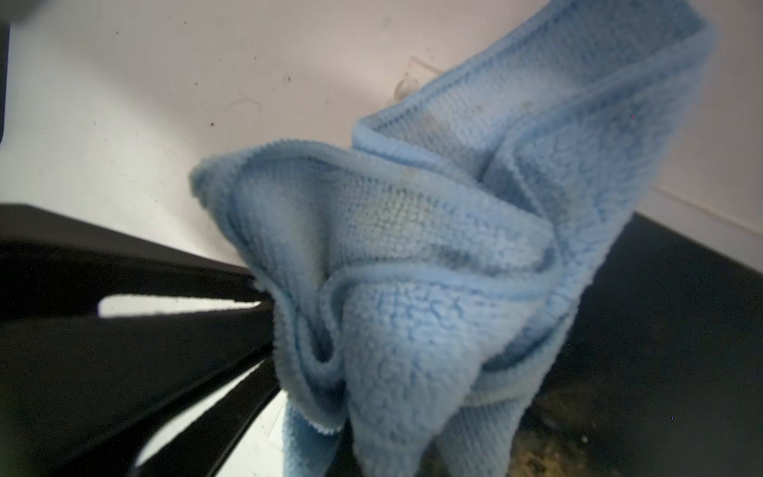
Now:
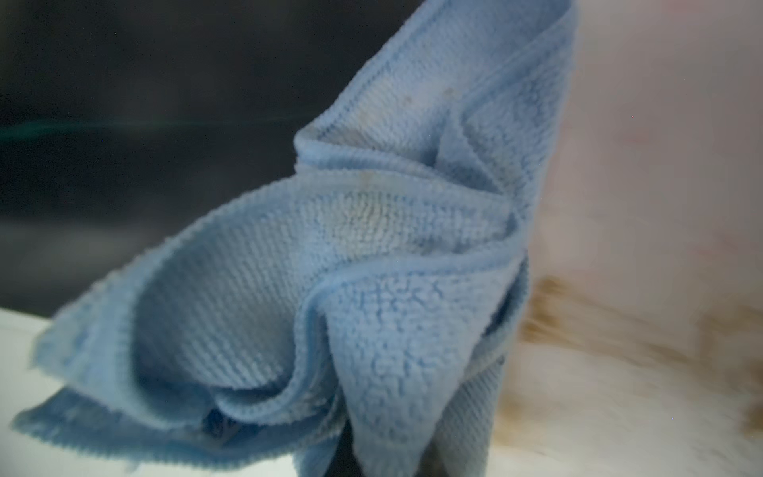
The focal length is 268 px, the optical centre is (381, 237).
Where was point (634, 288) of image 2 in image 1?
out of view
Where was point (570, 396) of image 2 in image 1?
out of view
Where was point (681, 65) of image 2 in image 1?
out of view
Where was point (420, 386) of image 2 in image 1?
moved
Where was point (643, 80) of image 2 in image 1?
out of view
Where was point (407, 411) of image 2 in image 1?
moved
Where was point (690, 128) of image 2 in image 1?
out of view
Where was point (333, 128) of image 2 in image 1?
moved
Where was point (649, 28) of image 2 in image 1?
out of view
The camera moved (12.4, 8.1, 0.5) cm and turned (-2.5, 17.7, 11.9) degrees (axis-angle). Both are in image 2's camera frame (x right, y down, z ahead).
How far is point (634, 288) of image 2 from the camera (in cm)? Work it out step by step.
Match in image 1: out of view, so can't triangulate
Depth by eye ≈ 9.8 cm
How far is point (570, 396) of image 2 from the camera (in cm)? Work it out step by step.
Match in image 1: out of view, so can't triangulate
Depth by eye ≈ 10.5 cm
